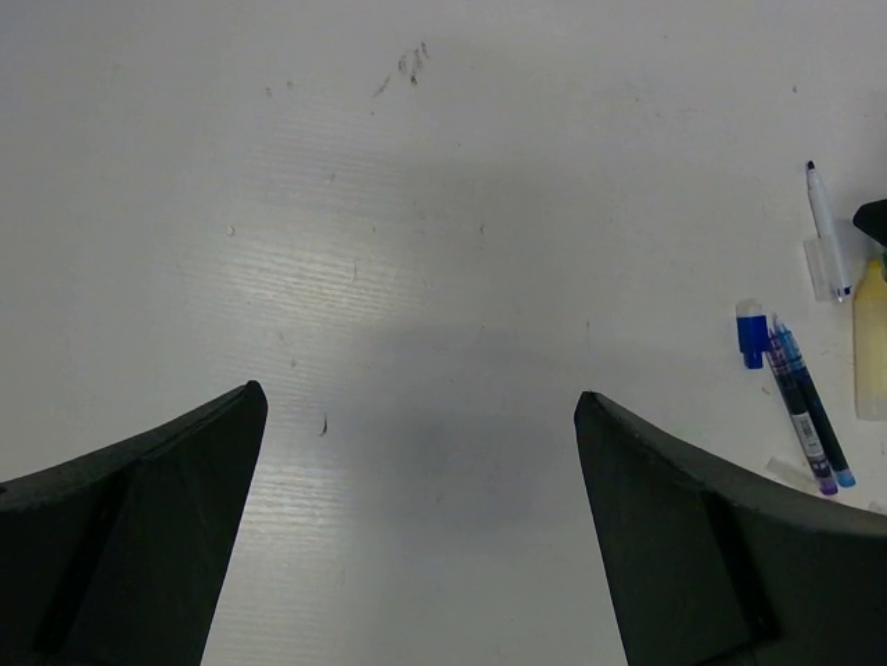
**left or right of the gripper, the dark blue pen @ <821, 415>?**
Right, as far as I can tell.

**Along the approach direction, how far is the small blue cap @ <750, 335> past the fingertips? I need it in millimeters. No need to be exact.**
The small blue cap @ <750, 335>: 140 mm.

**In the direction the fingers point, how far is the pale yellow tube @ <871, 347> ahead of the jaws? I need it in millimeters. No need to be exact.**
141 mm along the approach axis.

**Distance of the white pen @ <826, 229> from the gripper fingertips? I need it in millimeters. No need to be exact.**
Something like 337 mm.

**Does reaching the pale yellow tube @ <871, 347> mean moving the hand left or right?**
For the pale yellow tube @ <871, 347>, it's right.

**Please say whether the small blue cap @ <750, 335> lies to the right of the robot's hand. Return a boolean.**
True

